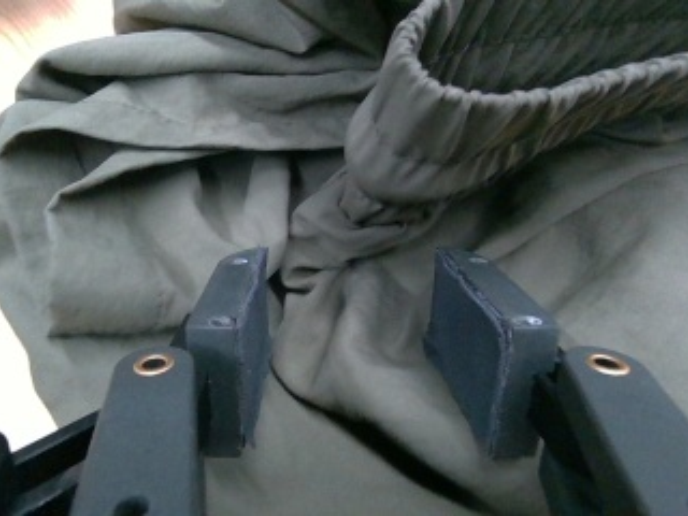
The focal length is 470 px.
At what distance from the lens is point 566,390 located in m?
0.066

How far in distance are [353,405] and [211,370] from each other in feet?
0.114

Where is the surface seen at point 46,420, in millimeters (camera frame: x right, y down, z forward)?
(-69, 38, 103)

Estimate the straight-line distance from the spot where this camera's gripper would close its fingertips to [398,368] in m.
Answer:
0.023

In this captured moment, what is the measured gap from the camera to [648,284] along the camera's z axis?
0.348ft

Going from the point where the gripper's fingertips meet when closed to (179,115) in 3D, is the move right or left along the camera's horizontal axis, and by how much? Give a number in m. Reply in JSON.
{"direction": "left", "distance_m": 0.044}

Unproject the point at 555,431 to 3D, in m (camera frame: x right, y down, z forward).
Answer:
(0.030, 0.025, 0.068)

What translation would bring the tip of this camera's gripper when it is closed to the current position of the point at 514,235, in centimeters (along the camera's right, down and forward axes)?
(3.9, -1.4, 0.1)

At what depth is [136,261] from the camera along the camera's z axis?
0.337ft

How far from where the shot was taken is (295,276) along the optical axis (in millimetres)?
114

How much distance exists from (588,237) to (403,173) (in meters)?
0.055

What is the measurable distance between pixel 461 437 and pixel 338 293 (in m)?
0.041

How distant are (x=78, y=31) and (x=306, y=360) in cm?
20.4

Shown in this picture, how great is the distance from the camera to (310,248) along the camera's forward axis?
117mm

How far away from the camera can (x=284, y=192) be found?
0.127m

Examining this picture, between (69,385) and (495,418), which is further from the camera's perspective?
(69,385)

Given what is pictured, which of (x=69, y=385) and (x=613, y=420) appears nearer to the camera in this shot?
(x=613, y=420)

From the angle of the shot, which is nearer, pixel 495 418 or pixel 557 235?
pixel 495 418

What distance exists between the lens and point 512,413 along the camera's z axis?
74 mm

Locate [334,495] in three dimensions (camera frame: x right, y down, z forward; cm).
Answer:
(-0.2, 4.6, 9.0)

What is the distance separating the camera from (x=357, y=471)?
9.2cm

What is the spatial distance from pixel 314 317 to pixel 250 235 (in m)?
0.029

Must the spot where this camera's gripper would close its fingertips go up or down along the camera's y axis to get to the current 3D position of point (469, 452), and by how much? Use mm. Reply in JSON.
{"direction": "down", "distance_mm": 28}

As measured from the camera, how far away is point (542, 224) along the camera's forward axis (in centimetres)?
11.4

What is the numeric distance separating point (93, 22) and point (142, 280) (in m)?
0.177
